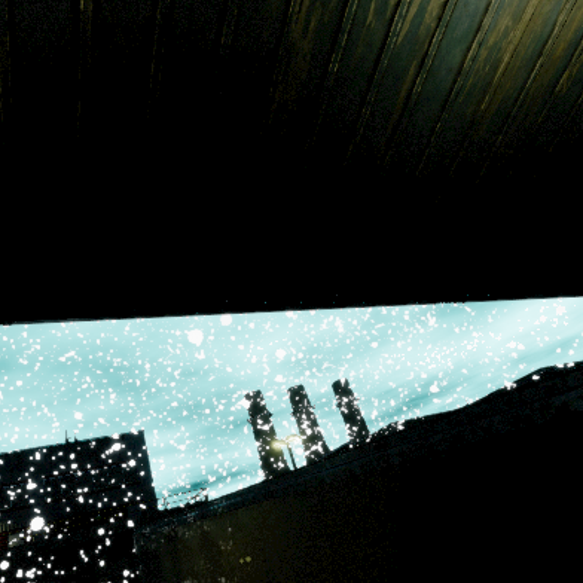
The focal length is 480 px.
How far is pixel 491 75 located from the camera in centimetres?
500

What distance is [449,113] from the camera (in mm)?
5022

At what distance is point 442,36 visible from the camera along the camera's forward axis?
4487 millimetres

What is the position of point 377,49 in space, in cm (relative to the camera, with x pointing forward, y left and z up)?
(426, -69, 199)

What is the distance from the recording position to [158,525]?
925 cm

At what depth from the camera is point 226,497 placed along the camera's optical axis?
6.38 metres

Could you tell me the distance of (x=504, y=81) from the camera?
512 centimetres

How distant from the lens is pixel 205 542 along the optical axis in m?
7.01

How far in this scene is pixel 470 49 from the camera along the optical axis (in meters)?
4.71

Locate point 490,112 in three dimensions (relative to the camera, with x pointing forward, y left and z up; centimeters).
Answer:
(526, -203, 181)

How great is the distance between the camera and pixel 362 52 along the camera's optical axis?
4.21m
